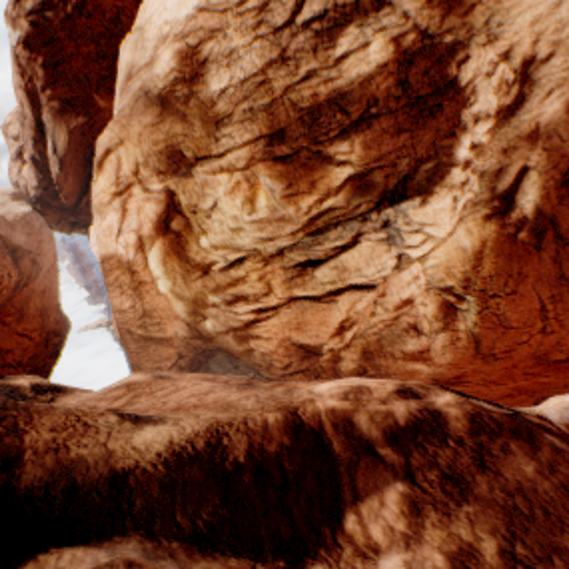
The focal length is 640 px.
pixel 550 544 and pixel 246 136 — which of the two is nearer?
pixel 550 544

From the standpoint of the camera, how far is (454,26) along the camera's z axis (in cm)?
2571

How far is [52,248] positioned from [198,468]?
45.3 meters

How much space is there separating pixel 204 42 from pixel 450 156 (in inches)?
410

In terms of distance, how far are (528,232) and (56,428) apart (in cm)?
2108

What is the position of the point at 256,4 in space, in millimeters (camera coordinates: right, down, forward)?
(-1312, -10095, 26896)

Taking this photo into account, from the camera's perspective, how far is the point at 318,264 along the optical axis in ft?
82.6

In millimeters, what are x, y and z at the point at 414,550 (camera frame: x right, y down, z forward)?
(1087, 2228, 5203)

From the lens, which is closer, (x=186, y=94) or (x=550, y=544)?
(x=550, y=544)

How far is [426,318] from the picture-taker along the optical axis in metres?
23.7

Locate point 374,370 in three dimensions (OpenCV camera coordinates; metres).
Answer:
(3.30, 3.39, 24.75)

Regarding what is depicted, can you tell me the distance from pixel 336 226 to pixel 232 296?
4730 millimetres

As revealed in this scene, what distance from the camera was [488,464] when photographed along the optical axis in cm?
628

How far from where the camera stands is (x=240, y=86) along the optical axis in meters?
26.3

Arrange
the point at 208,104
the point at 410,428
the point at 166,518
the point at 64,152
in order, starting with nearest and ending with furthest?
the point at 166,518
the point at 410,428
the point at 208,104
the point at 64,152

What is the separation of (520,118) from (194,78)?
12.0m

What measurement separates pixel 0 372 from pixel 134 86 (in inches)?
850

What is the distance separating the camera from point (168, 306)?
2702 cm

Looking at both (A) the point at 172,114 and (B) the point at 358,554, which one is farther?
(A) the point at 172,114

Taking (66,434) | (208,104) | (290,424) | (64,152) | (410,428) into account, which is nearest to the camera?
(66,434)

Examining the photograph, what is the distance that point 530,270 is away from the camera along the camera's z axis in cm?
2349

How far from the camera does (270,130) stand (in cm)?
2615

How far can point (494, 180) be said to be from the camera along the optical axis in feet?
80.1
